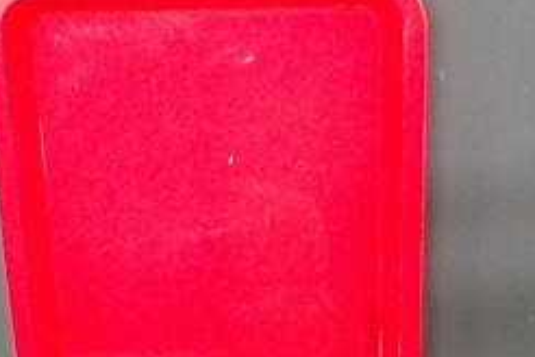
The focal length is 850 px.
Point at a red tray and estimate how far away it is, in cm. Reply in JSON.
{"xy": [207, 131], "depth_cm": 53.9}
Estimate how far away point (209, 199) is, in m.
0.551
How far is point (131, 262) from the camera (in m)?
0.561
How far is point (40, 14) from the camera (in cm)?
51.4
